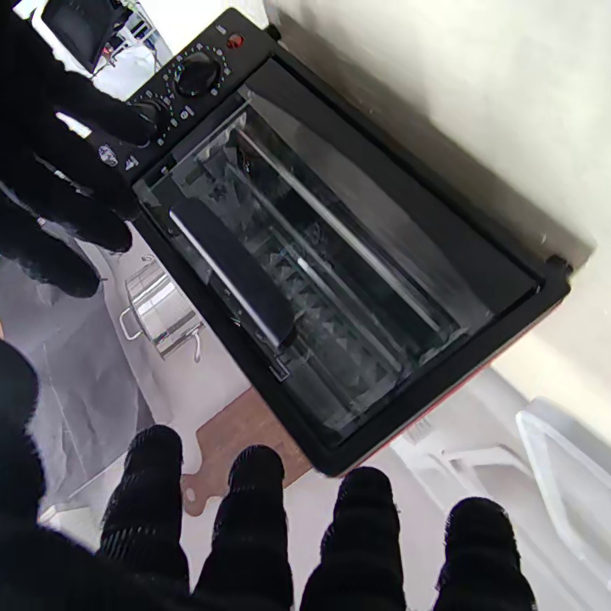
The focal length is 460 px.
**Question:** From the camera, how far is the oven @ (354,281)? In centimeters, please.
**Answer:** Around 29.4 centimeters

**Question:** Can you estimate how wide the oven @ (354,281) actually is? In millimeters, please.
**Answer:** Around 170 millimeters

